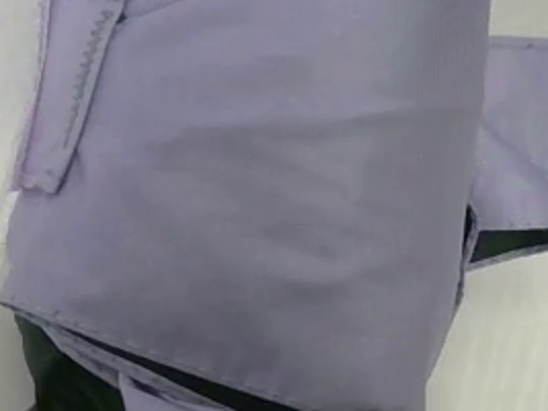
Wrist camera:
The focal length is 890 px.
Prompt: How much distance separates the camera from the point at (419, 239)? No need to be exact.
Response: 5 in

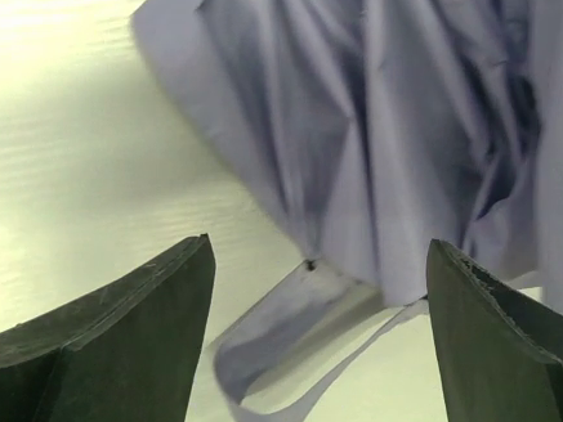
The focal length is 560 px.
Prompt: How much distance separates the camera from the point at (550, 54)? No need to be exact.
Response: 6 in

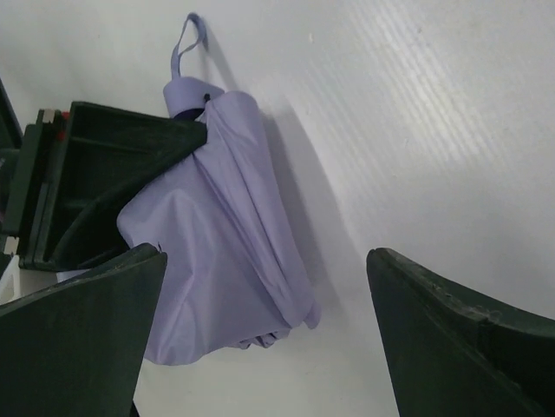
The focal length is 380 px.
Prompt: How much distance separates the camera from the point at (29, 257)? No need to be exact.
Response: 8 in

